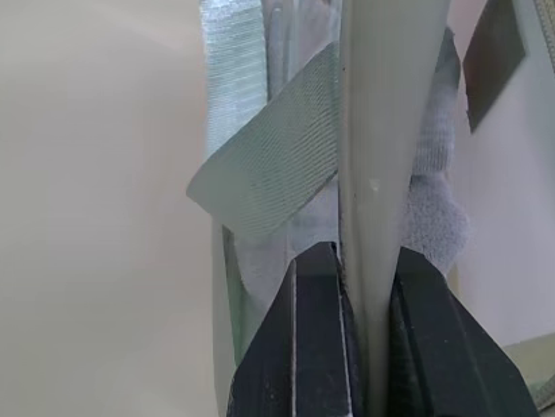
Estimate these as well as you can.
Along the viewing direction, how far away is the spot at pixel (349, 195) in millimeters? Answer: Approximately 71 mm.
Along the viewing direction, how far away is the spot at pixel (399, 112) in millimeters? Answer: Approximately 72 mm.
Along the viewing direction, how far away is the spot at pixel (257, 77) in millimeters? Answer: Approximately 170 mm.
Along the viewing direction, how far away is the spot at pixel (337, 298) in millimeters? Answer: Approximately 66 mm.
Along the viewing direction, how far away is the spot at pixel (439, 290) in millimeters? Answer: Approximately 67 mm.
